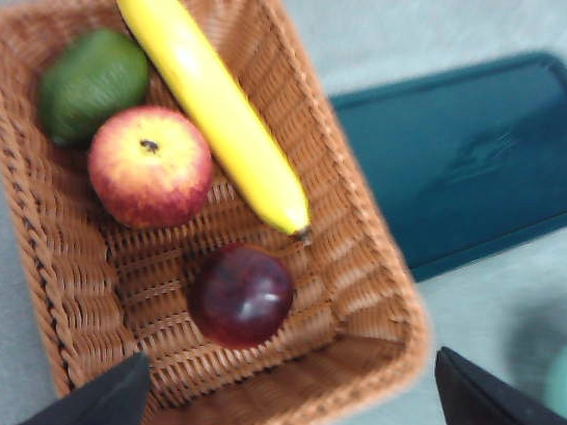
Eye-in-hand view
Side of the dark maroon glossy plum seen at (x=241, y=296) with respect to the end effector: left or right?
left
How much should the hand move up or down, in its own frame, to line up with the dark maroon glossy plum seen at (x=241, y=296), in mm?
down: 39
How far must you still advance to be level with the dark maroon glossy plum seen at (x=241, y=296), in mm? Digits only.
119
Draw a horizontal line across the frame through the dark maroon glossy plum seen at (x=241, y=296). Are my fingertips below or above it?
below
